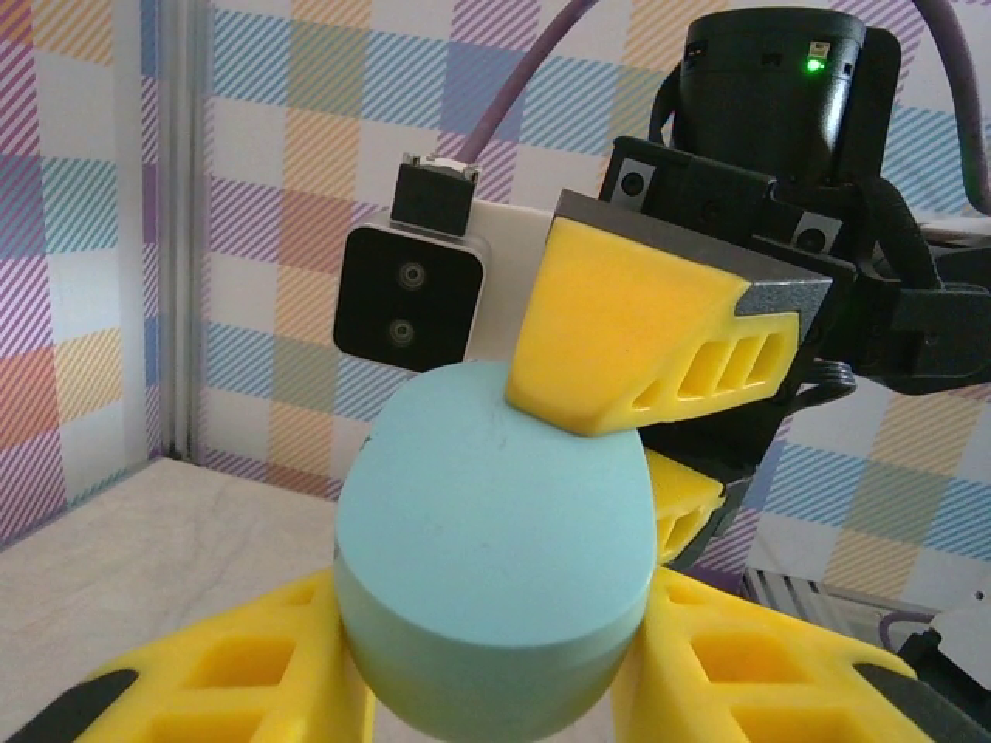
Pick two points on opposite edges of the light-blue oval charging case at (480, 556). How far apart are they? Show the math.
Physical size ≈ 3.8 cm
Opposite edges: (344, 486), (632, 634)
Size in pixels = √((632 - 344)² + (634 - 486)²) = 324 px
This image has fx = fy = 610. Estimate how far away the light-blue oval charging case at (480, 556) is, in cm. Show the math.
Depth = focal length · physical size / size in pixels = 610 · 3.8 / 324 = 7.2 cm
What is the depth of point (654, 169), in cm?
15.3
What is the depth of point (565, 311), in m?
0.093
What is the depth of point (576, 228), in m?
0.100
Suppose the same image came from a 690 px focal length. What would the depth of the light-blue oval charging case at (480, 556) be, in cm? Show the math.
Depth = focal length · physical size / size in pixels = 690 · 3.8 / 324 = 8.1 cm
